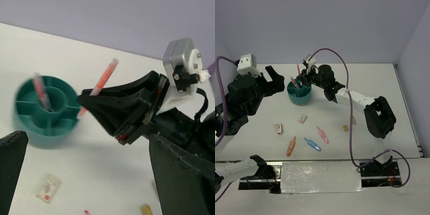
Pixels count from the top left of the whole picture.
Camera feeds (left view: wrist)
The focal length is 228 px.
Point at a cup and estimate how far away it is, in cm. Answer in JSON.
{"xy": [45, 112], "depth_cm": 46.4}
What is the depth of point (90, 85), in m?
0.681
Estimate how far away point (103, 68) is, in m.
0.728
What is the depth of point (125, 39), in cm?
75.0
